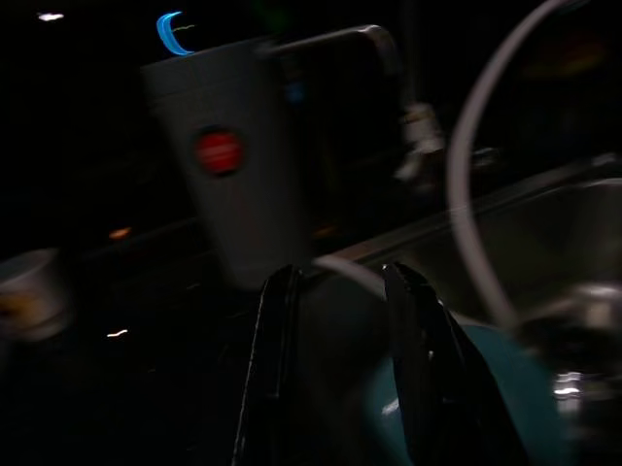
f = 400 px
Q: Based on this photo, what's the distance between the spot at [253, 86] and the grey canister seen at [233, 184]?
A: 9.3 cm
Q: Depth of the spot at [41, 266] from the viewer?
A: It's about 44.2 cm away.
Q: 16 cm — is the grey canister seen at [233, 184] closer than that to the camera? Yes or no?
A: No.
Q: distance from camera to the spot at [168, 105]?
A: Around 37.3 cm.
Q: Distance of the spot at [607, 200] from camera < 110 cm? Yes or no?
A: Yes.
